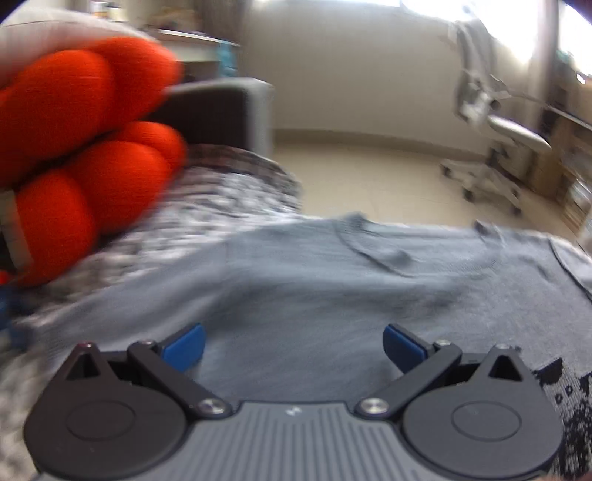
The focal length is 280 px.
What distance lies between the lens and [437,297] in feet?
0.58

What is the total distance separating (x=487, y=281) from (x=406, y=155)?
1772 mm

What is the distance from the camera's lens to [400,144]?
1.75 meters

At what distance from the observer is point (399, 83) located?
149.7cm

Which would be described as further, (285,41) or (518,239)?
(285,41)

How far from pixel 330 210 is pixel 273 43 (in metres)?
1.27

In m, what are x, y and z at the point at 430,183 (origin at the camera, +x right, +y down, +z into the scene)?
(0.759, -0.429, 1.356)

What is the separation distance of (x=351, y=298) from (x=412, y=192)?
1265 millimetres

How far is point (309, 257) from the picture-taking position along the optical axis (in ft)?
0.68

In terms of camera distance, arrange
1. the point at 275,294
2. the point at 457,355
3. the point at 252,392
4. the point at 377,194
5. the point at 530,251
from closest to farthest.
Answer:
1. the point at 457,355
2. the point at 252,392
3. the point at 275,294
4. the point at 530,251
5. the point at 377,194

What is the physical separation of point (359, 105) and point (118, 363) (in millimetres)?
1965

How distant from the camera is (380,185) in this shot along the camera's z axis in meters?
1.29

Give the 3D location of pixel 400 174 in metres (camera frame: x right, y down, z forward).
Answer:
(0.597, -0.480, 1.411)

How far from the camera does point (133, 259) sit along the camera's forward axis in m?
0.22

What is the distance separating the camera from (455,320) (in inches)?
6.45

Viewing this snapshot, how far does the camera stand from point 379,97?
157.8cm

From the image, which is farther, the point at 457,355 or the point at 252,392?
the point at 252,392

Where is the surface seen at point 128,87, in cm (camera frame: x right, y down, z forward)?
(-17.4, -18.2, 21.0)

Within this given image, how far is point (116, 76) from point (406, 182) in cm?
140.7

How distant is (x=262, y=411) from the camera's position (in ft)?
0.20

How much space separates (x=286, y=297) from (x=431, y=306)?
0.10 meters

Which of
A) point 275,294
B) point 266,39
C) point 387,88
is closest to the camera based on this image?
point 275,294

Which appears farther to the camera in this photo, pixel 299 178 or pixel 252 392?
pixel 299 178
